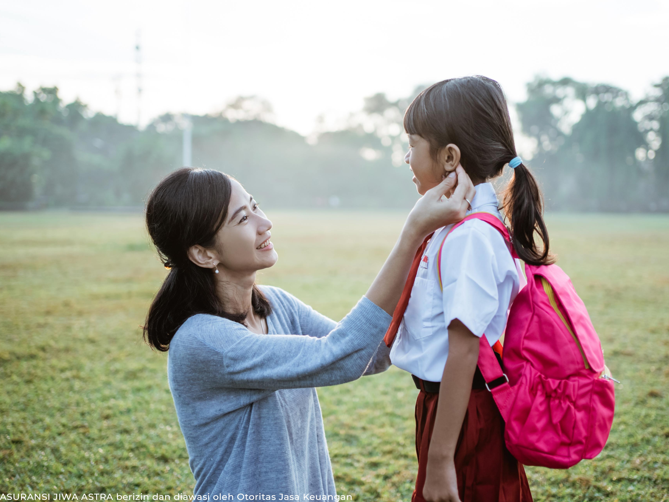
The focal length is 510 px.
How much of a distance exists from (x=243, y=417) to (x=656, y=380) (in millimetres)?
4303

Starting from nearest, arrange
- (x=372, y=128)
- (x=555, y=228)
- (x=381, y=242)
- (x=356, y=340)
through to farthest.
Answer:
(x=356, y=340) → (x=381, y=242) → (x=555, y=228) → (x=372, y=128)

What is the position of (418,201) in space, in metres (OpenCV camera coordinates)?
(0.22, -0.13, 1.29)

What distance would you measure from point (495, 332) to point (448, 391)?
20 centimetres

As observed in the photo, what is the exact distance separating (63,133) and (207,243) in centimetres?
4666

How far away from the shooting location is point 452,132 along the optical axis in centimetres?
141

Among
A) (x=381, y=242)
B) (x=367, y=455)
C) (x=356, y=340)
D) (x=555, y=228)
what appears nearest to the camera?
(x=356, y=340)

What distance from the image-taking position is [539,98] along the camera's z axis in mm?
50184

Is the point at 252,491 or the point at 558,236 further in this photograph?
the point at 558,236

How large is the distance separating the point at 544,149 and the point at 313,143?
2656 cm

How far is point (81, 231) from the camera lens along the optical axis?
864 inches

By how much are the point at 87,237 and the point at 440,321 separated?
780 inches

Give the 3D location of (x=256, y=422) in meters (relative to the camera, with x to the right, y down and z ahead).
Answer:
(-0.21, 0.46, 1.37)

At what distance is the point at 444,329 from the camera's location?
130 centimetres

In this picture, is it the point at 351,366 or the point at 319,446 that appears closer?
the point at 351,366

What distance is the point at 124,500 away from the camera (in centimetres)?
277

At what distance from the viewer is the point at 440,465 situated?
127cm

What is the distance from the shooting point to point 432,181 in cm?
150

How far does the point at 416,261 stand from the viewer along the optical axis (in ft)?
4.62

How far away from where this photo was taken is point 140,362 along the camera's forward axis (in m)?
5.15

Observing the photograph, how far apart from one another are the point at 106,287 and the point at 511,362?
29.2ft

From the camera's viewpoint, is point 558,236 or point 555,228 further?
point 555,228

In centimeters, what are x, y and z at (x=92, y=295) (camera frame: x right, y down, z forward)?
(-382, 71, 830)
